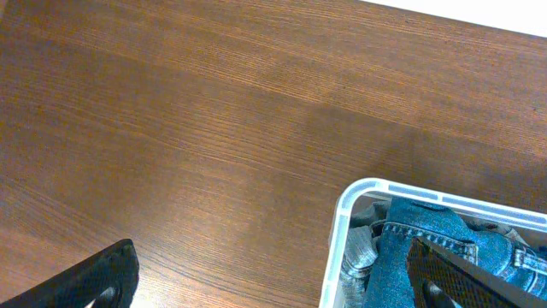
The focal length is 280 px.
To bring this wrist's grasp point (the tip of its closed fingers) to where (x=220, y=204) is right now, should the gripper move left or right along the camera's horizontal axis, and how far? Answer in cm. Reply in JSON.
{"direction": "left", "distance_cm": 7.1}

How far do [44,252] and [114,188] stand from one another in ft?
0.436

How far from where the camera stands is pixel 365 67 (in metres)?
0.364

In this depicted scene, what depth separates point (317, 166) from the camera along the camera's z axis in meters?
0.361

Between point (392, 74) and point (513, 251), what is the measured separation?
0.761 feet

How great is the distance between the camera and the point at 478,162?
1.133 feet

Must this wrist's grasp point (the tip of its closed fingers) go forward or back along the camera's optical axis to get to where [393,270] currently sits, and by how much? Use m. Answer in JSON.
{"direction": "forward", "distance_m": 0.127}

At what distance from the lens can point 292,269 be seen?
0.356 meters

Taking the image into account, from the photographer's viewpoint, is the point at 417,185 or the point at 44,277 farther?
the point at 44,277

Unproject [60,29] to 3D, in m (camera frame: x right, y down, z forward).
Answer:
(-0.315, -0.184, 0.404)

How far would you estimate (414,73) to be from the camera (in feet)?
1.177

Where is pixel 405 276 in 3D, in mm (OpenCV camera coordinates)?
(104, 97, 219)

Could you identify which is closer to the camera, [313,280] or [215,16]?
[313,280]

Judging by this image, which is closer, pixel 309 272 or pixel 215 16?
pixel 309 272

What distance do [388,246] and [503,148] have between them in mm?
238

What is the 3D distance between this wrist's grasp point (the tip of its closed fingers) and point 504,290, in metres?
0.062

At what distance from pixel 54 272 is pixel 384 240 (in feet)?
1.418

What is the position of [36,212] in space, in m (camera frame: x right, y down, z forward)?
(-0.336, 0.081, 0.387)

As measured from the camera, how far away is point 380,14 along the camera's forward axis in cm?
36.7

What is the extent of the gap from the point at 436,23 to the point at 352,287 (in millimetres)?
343

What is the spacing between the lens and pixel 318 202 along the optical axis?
358 mm

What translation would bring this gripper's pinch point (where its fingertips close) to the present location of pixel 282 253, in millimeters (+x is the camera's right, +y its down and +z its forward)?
(11, 94, 263)

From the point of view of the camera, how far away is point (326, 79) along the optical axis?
36.7 centimetres

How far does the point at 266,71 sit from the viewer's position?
375mm

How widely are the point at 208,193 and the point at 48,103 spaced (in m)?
0.273
